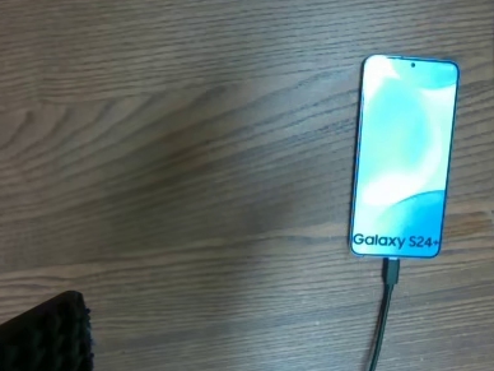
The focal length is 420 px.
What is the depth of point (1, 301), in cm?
32.7
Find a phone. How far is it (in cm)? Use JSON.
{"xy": [408, 83], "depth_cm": 31.8}
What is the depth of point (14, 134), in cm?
31.2
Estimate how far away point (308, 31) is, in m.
0.317
